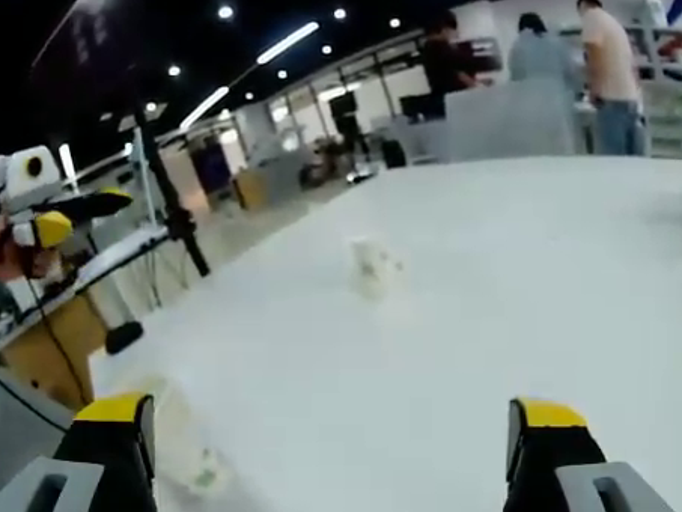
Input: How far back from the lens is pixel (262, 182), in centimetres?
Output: Looks like 550.2cm.
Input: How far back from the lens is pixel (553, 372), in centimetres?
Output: Looks like 22.2cm.
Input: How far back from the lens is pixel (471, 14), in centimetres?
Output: Looks like 366.3cm.
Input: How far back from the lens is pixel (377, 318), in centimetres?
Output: Looks like 39.0cm.
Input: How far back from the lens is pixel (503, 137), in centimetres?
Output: Looks like 94.8cm.
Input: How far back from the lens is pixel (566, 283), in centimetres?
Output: Looks like 31.7cm.
